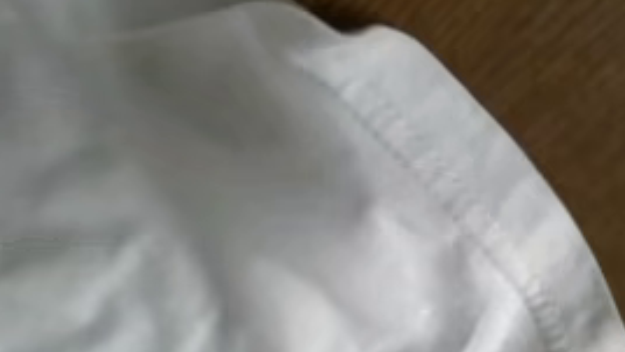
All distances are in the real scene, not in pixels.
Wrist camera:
**What's the straight distance from the point at (152, 231) over to the point at (465, 306)? Answer in a sentence.**
The real-world distance between the point at (152, 231) and the point at (465, 306) is approximately 2.9 inches.

**From the camera, how far is the point at (355, 155)? Answer in a sentence.**
The camera is separated from the point at (355, 155) by 6.0 inches.

**In this picture, how far from the camera is the point at (465, 306)? Answer in a sentence.**
In this image, the depth of the point at (465, 306) is roughly 6.8 inches.

**Let me check the distance from the point at (24, 5) to the point at (581, 329). Answer in a sentence.**
Measured point to point, the point at (24, 5) and the point at (581, 329) are 5.6 inches apart.

**Which of the point at (581, 329) or the point at (24, 5) is the shorter distance from the camera? Answer in a sentence.**
Looking at the point at (581, 329) and the point at (24, 5), what sits nearer the lens is the point at (24, 5).

**Okay, the point at (141, 68) versus the point at (332, 325): which one's closer to the camera? Answer in a sentence.**
Of the point at (141, 68) and the point at (332, 325), nearest the camera position is the point at (141, 68).

**How far from the camera would you say the point at (152, 231) is? Answer in a sentence.**
Measured from the camera, the point at (152, 231) is 6.7 inches away.

